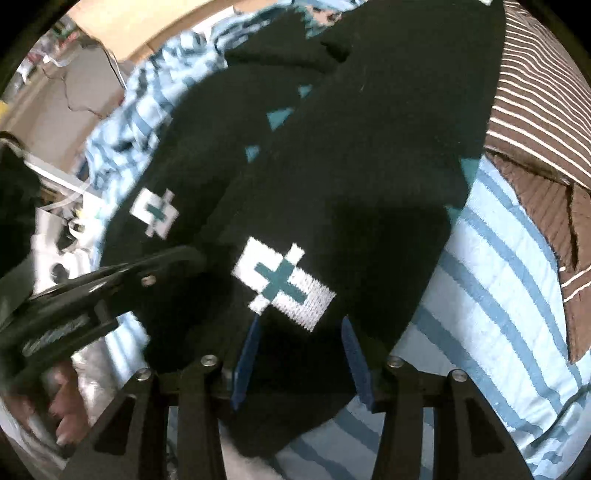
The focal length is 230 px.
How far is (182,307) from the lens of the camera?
0.158 meters

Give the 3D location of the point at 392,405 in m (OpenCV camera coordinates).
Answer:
(0.031, 0.052, 0.054)

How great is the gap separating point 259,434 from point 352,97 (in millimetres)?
278

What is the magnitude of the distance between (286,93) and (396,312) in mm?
206

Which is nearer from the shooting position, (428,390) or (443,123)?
(428,390)

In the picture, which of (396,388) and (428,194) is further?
(428,194)

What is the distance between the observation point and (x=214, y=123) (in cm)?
19.3

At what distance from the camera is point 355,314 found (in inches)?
5.30

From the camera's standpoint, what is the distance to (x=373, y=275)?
0.138 metres

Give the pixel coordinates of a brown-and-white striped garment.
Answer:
[536, 110]

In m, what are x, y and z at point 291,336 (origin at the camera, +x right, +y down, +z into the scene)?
(-0.002, 0.064, 0.142)

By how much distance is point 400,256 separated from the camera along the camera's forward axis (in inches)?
5.38

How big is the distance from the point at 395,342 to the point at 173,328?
164 mm

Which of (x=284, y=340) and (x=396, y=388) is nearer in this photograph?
(x=396, y=388)

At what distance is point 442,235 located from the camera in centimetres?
13.5

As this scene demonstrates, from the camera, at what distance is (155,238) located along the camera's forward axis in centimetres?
17.5

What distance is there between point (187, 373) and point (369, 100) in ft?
0.689

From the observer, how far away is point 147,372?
6.3 centimetres
